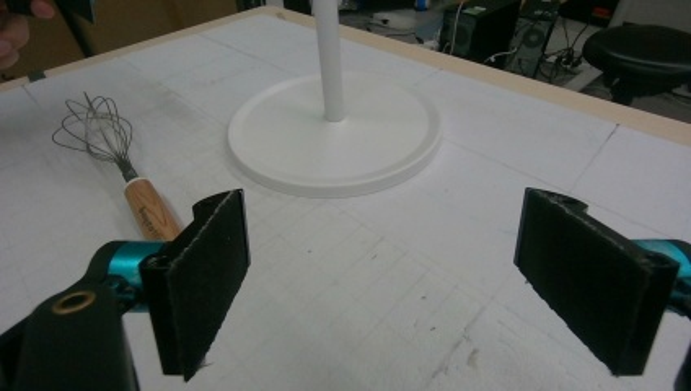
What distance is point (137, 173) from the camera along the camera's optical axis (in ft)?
1.04

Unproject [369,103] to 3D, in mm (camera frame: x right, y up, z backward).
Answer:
(25, 95, -367)

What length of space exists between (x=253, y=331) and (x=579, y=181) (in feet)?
0.87

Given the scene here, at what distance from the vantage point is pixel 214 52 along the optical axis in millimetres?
522

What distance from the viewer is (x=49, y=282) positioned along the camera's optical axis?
0.764 feet

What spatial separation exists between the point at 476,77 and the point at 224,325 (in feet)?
1.26

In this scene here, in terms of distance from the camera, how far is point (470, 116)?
14.15 inches

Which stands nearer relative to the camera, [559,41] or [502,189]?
[502,189]

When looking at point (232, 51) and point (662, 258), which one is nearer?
point (662, 258)

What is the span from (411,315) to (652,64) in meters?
1.10

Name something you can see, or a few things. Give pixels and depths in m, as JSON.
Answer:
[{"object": "whisk", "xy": [123, 166], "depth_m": 0.315}]

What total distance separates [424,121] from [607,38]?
105.4 cm

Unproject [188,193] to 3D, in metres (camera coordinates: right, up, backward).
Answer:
(-0.130, 0.002, -0.293)

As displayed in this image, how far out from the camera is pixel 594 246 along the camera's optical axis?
74 millimetres

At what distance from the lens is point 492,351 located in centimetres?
18.7

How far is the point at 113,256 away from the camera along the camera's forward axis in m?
0.07

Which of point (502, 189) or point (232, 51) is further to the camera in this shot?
point (232, 51)

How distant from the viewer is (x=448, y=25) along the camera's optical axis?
4.853 feet
